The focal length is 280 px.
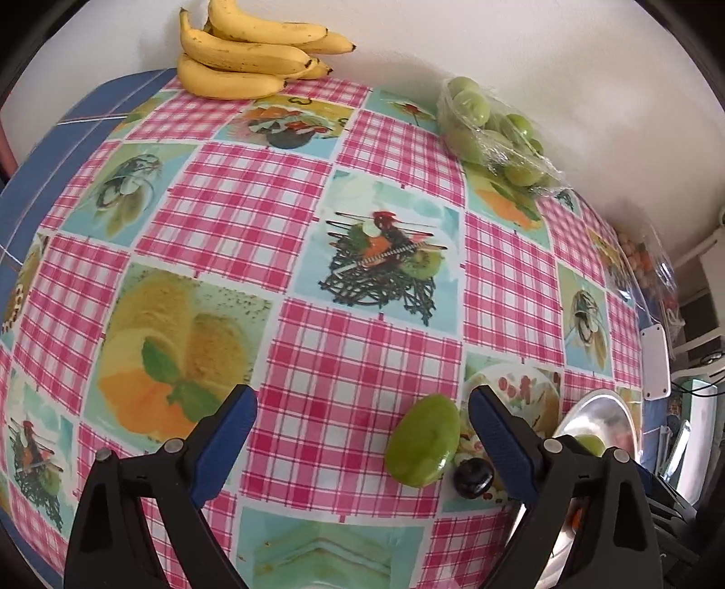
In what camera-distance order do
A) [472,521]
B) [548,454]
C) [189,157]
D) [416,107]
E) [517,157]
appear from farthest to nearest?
[416,107], [517,157], [189,157], [472,521], [548,454]

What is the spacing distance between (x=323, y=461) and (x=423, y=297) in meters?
0.13

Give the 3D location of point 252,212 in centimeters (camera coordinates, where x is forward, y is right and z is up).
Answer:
(18.2, -7.9, 7.2)

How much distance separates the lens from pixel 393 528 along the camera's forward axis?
0.13 metres

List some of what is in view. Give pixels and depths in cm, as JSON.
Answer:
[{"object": "table", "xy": [299, 217], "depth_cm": 18.9}, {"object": "loose green fruit", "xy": [424, 446], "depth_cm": 12.8}, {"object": "dark plum", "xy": [473, 474], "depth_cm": 14.0}]

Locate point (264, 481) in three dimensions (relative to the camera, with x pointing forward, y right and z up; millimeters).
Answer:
(129, -54, -95)

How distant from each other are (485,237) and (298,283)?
0.562ft

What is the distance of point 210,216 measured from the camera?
0.17m

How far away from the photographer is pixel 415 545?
0.431 ft

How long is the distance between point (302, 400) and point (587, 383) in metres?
0.28

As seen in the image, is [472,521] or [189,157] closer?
[472,521]

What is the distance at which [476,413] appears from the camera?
10.3 cm

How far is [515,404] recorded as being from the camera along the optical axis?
182mm

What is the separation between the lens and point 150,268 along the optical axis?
5.88 inches

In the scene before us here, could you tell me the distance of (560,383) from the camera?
0.20 meters

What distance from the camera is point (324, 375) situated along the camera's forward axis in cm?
15.9

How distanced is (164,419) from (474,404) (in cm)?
16.6
